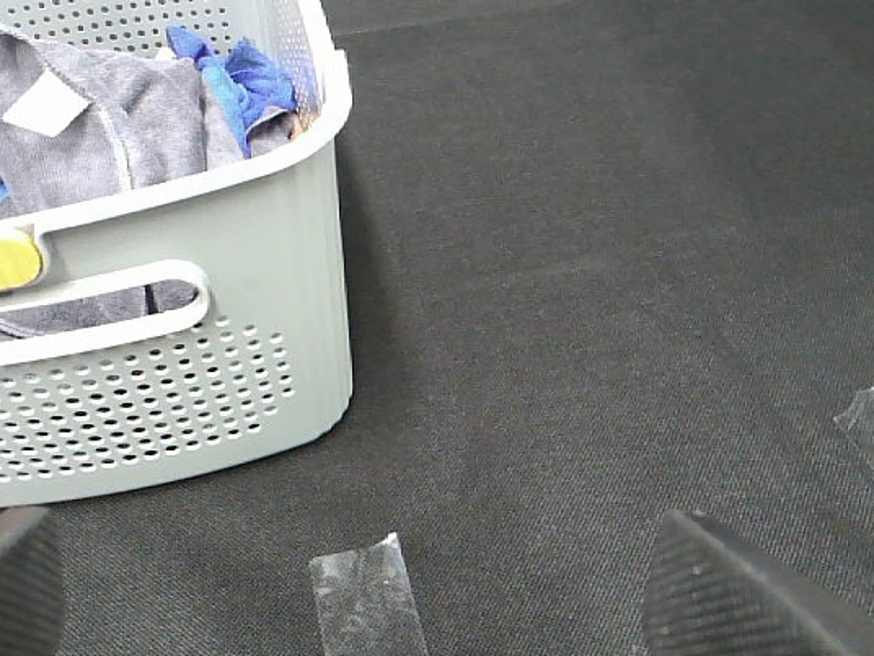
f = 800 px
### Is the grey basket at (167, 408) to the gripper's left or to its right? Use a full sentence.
In the photo, the grey basket at (167, 408) is found to the left of the gripper.

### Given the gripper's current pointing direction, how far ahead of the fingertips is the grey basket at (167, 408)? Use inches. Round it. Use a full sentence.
Looking down the gripper's axis, the fingertips are behind the grey basket at (167, 408) by 9 inches.

